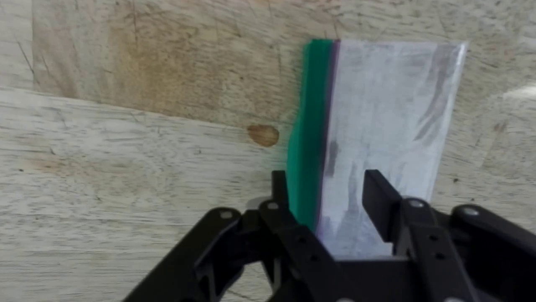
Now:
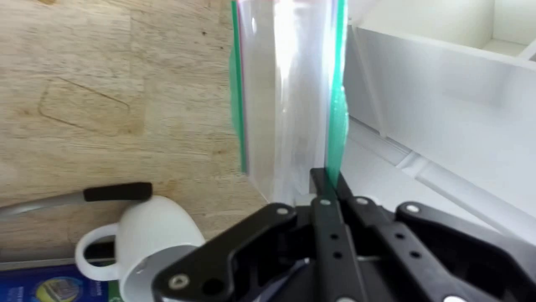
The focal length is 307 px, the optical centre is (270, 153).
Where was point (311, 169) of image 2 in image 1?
moved
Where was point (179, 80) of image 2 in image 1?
hidden
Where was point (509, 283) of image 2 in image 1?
on the gripper
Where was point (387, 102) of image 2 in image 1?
out of view
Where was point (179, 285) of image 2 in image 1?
on the gripper
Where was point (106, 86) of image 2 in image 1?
hidden
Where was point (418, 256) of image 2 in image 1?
on the gripper
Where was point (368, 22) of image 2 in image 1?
out of view
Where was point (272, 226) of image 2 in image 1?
on the gripper
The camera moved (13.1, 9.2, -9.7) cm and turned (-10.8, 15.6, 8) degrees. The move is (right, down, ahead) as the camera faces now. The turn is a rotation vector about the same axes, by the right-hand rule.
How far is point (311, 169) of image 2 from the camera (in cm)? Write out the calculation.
Same point in image 1: it moved, so can't triangulate
Depth ≈ 16.4 cm
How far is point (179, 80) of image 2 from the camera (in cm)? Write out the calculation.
Same point in image 1: hidden, so can't triangulate
Depth ≈ 34.1 cm
